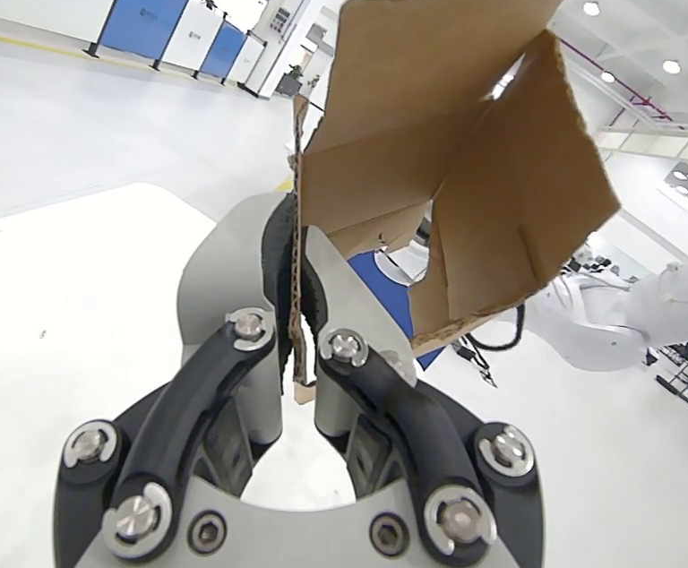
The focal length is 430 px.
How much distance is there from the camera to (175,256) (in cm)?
58.3

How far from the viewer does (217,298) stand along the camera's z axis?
3.97 inches

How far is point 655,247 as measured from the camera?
22.095 feet

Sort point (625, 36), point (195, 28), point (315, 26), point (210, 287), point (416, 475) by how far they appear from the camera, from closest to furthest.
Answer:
point (416, 475) → point (210, 287) → point (195, 28) → point (625, 36) → point (315, 26)

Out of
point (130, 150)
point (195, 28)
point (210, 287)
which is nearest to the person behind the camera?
point (210, 287)

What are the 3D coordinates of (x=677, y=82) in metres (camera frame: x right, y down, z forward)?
(4.780, -2.850, 6.109)

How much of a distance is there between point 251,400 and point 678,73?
8022 millimetres

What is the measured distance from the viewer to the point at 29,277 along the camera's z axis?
0.39 metres

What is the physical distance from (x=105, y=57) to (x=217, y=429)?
16.319 feet

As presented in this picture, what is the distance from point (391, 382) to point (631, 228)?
805.1 centimetres

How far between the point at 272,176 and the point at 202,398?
406.5 cm

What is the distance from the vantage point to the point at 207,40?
5099mm

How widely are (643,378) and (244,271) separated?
724.4 cm

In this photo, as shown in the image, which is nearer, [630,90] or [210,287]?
[210,287]

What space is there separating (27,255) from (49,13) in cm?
390.4

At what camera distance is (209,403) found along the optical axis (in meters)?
0.08

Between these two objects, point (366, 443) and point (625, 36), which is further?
point (625, 36)

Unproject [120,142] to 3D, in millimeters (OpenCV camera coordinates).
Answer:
(-1426, -899, 2525)

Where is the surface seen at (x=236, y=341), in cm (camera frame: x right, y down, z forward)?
(-2.2, 1.2, 8.9)

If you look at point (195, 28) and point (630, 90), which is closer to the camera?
point (195, 28)

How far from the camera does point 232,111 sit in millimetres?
5108

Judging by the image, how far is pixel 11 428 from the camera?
0.916 feet

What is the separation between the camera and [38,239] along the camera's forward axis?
1.424 feet
